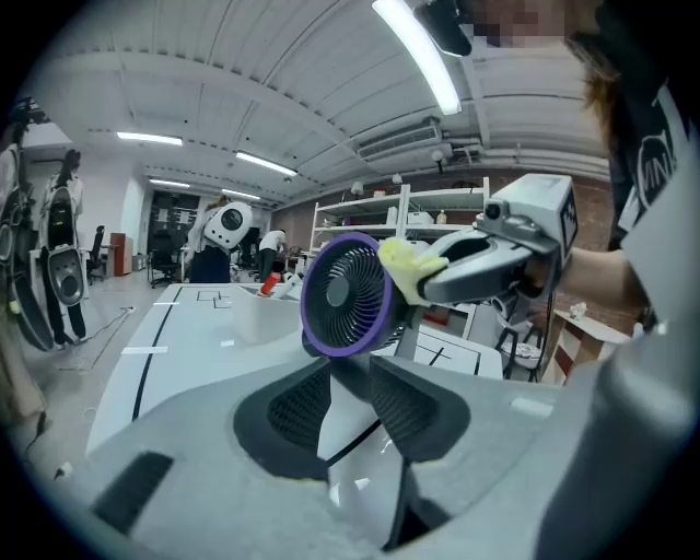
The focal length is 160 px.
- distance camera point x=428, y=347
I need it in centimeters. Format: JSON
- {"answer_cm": 33.2}
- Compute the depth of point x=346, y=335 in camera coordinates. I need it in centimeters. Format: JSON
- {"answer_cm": 19.9}
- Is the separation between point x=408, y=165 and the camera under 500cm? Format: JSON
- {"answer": true}
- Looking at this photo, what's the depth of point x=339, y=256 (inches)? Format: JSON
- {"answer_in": 9.5}
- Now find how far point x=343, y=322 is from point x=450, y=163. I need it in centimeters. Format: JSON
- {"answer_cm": 298.1}
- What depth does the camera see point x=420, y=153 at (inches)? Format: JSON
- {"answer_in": 78.8}
